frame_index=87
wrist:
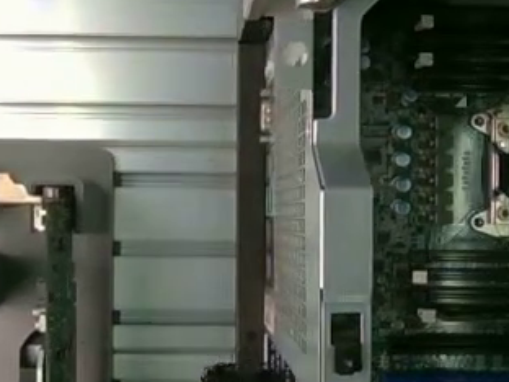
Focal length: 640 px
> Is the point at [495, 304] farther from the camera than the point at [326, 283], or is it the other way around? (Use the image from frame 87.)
point at [495, 304]
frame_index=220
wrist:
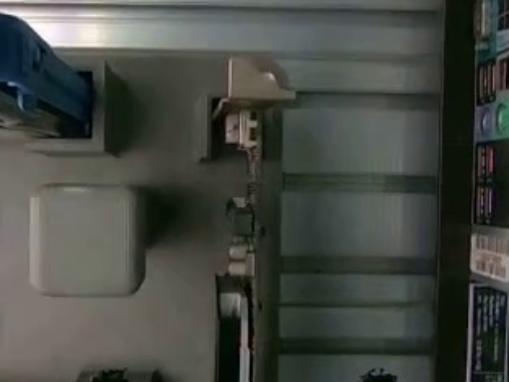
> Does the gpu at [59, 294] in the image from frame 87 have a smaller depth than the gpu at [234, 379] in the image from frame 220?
Nope.
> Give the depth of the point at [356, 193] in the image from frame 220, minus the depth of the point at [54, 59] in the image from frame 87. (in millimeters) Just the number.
-53
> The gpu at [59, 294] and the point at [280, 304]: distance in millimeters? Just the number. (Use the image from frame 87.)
103
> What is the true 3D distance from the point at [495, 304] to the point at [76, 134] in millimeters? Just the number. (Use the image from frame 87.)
254
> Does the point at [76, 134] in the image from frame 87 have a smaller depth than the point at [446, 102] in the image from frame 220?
Nope.
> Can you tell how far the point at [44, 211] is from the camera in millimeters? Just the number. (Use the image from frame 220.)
161
